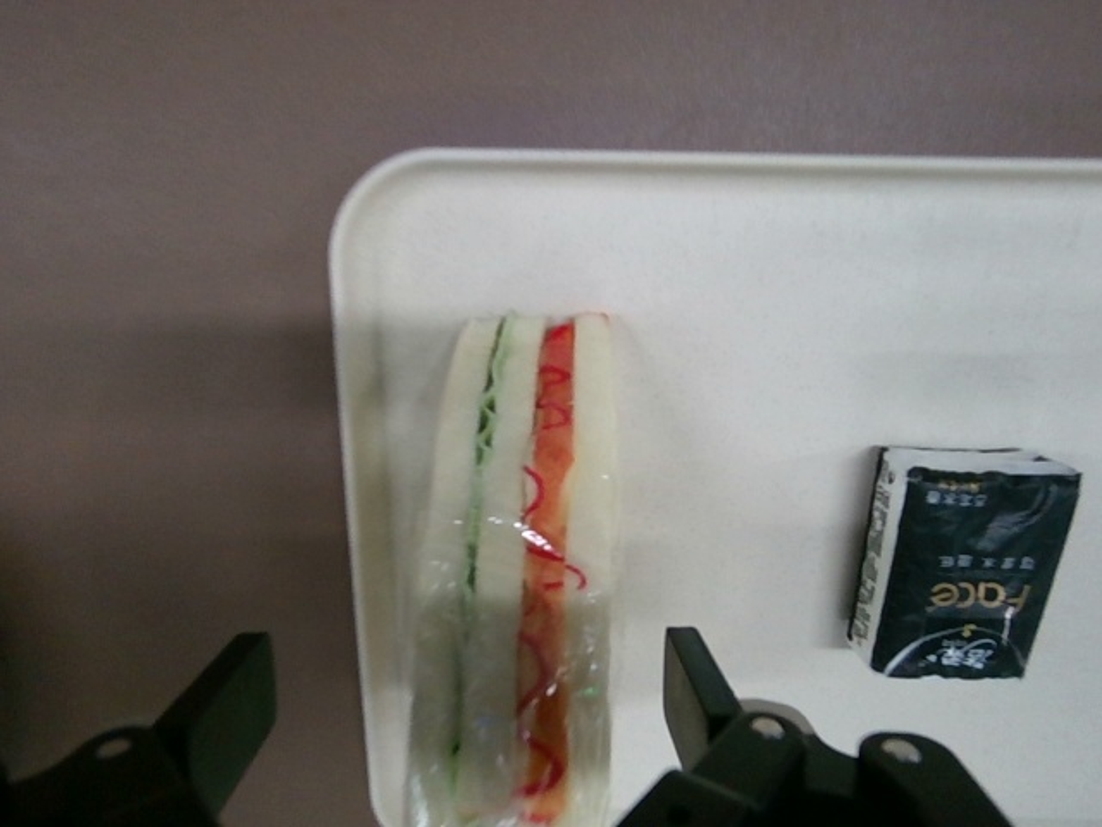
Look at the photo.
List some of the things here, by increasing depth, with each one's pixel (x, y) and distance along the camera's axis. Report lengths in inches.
1. wrapped sandwich: [510, 712]; 5.7 in
2. black tissue packet: [958, 569]; 8.5 in
3. white tray: [782, 319]; 8.6 in

